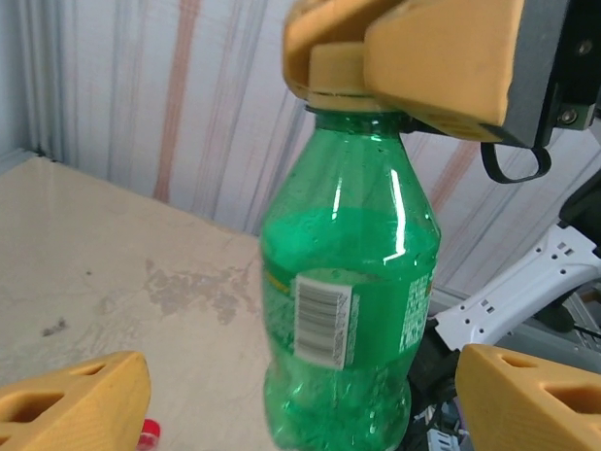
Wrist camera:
What distance is pixel (x=176, y=286) from the camera at? Roughly is fine.

Approximately 59 centimetres

What distance is pixel (x=379, y=327) from the camera at? Roughly is fine.

Approximately 11 centimetres

What distance is pixel (x=252, y=209) from the camera at? Roughly is fine.

Approximately 80 centimetres

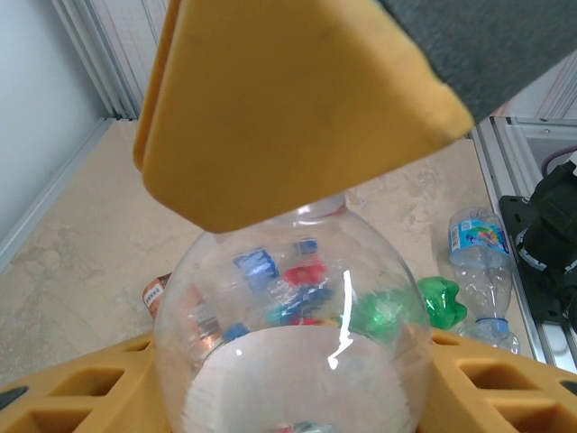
What distance is pixel (x=139, y=19) from the camera at? Roughly is fine.

Approximately 63 centimetres

What distance is pixel (x=346, y=410) from the camera at? Roughly is fine.

Approximately 6 centimetres

What distance is pixel (x=72, y=335) from the camera at? Roughly is fine.

Approximately 44 centimetres

